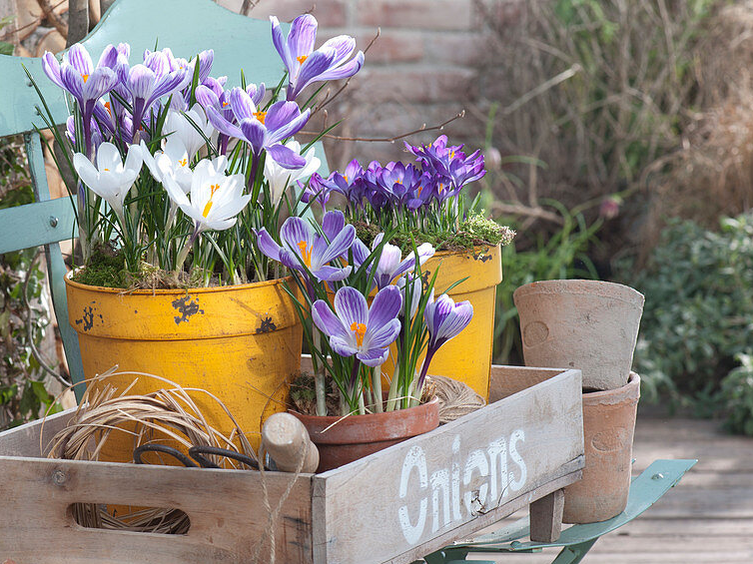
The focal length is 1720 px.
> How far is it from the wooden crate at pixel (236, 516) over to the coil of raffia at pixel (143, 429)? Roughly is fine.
About 0.1 meters apart.
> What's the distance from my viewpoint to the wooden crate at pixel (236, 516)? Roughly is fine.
That's 1.2 meters.
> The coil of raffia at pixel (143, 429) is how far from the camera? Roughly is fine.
The depth is 1.3 meters.
